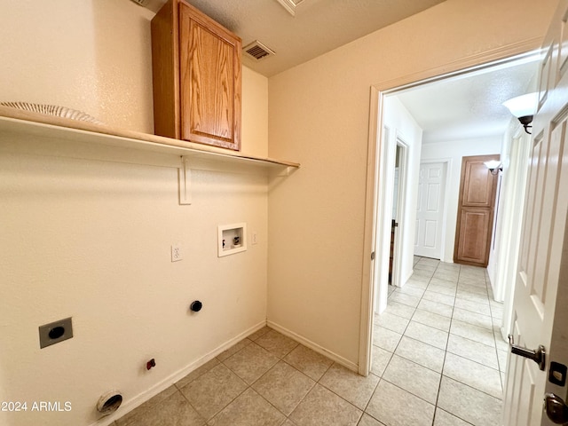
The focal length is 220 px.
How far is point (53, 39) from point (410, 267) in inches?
182

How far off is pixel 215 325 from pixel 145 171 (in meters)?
1.34

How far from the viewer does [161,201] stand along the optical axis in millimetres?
1484

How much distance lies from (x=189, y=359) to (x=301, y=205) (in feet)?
4.99

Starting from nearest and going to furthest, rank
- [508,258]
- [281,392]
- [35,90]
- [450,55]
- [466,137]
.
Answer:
[35,90]
[450,55]
[281,392]
[508,258]
[466,137]

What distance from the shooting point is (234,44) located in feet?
4.92

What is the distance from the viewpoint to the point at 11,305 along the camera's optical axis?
3.34 ft

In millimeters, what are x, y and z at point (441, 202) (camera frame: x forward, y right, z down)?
(4613, 3277, -212)

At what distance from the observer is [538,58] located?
44.8 inches

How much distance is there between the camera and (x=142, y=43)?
136 cm

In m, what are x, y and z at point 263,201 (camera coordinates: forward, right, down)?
(2.21, -0.21, -0.12)

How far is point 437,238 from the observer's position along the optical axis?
15.5 feet

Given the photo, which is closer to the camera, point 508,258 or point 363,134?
point 363,134

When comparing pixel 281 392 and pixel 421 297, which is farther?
pixel 421 297

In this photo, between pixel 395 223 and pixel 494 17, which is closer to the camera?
pixel 494 17

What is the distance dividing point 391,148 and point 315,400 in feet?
8.30

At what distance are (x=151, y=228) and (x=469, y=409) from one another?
2.38 m

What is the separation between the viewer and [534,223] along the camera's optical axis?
0.86 m

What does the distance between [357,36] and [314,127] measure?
2.14 feet

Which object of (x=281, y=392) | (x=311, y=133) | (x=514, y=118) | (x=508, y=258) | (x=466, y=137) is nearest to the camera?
(x=281, y=392)

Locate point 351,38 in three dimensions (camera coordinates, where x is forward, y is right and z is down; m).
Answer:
(1.57, 0.48, -1.23)

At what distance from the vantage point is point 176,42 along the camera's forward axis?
124cm

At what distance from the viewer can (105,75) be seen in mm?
1240
